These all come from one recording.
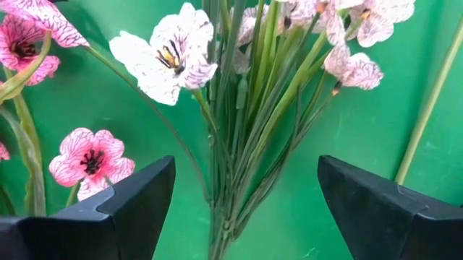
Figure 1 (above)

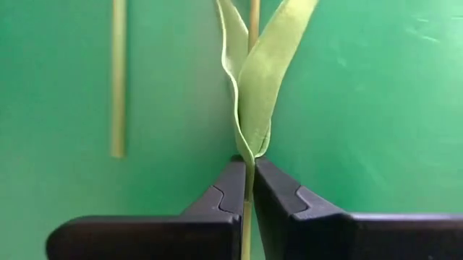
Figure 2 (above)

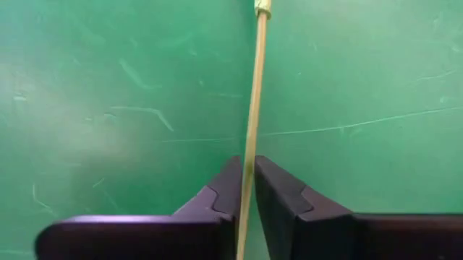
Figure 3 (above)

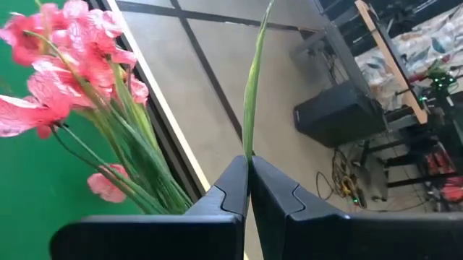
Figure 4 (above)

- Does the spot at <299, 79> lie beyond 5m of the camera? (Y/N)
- N
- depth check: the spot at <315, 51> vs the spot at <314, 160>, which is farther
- the spot at <315, 51>
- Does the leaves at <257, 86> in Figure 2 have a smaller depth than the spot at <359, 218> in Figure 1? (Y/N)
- N
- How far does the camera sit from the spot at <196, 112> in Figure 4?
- 1.43m
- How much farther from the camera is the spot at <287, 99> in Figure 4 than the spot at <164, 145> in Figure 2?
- 2.13m
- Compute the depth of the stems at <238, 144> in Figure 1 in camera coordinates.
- 0.13m
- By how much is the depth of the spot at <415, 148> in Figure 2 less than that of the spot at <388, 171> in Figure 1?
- 0.04m
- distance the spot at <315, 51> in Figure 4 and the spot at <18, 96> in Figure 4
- 2.79m
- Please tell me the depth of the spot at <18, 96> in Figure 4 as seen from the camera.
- 0.17m
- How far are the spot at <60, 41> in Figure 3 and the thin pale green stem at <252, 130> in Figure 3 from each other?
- 0.11m
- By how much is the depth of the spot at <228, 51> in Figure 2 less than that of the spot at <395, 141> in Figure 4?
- 2.47m
